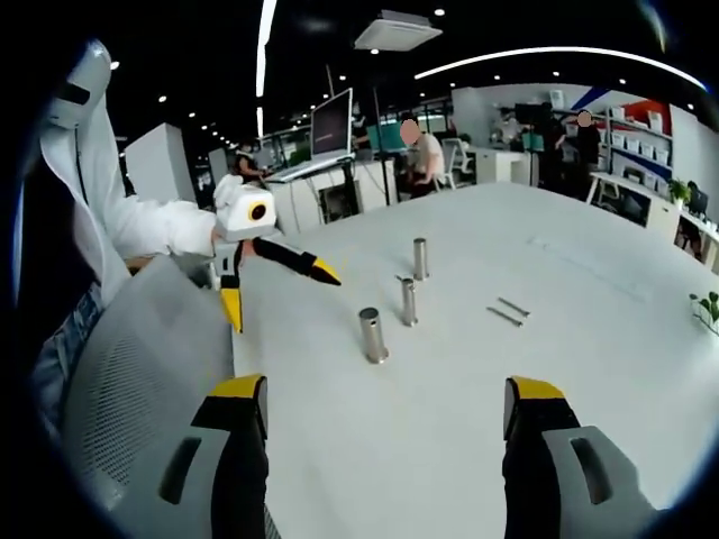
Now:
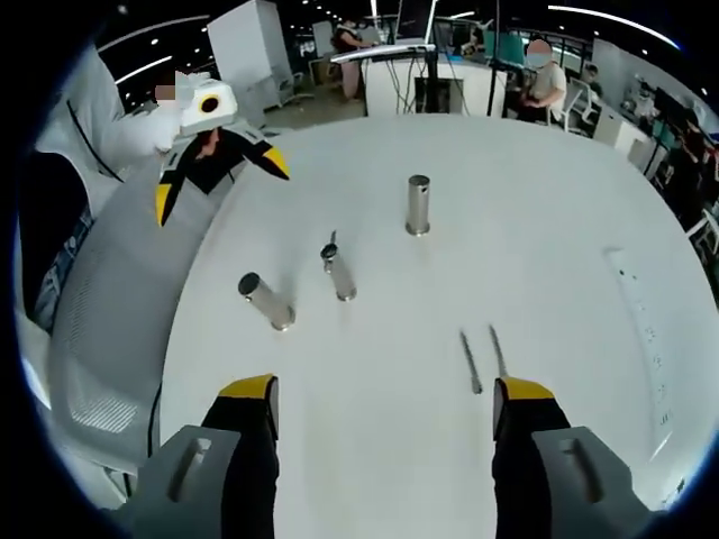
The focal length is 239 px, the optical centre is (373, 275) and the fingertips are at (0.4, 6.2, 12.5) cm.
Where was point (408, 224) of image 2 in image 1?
[415, 274]
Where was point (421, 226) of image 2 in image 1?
[424, 273]
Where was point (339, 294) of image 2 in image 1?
[406, 322]
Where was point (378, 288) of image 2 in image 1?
[427, 312]
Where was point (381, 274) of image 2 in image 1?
[423, 305]
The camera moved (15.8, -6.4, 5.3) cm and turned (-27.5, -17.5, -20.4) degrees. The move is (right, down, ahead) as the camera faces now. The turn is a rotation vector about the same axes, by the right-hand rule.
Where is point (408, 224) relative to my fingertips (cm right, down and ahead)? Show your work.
Match in image 1: (415, 274)
Lens distortion: small
Corrected for the turn = (415, 274) rotated by (27.5, 17.5, 20.4) degrees = (528, 179)
Shift in x = 528 - 408 = 120 px
Pixels from centre = 528 - 373 = 155 px
Depth = (focal length * move right - pixels from centre * move ahead) / shift = (239 * 15.8 - 155 * 5.3) / 120 = (3776.2 - 821.5) / 120 = 2954.7 / 120 = 24.6 cm
Right of the camera ~ 3.7 cm
Down from the camera ~ -5.4 cm
From the fingertips = (right, down, depth) - fingertips = (3.7, -5.4, 24.6) - (0.4, 6.2, 12.5) = (3.3, -11.6, 12.1) cm
Would closing now pinch that exact spot? no
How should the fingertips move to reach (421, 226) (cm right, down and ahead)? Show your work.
Match in image 1: (424, 273)
Lens distortion: small
Corrected for the turn = (424, 273) rotated by (27.5, 17.5, 20.4) degrees = (540, 181)
Shift in x = 540 - 421 = 119 px
Pixels from centre = 540 - 373 = 167 px
Depth = (focal length * move right - pixels from centre * move ahead) / shift = (239 * 15.8 - 167 * 5.3) / 119 = (3776.2 - 885.1) / 119 = 2891.1 / 119 = 24.3 cm
Right of the camera ~ 5.1 cm
Down from the camera ~ -5.1 cm
From the fingertips = (right, down, depth) - fingertips = (5.1, -5.1, 24.3) - (0.4, 6.2, 12.5) = (4.7, -11.3, 11.8) cm
Would closing now pinch that exact spot? no
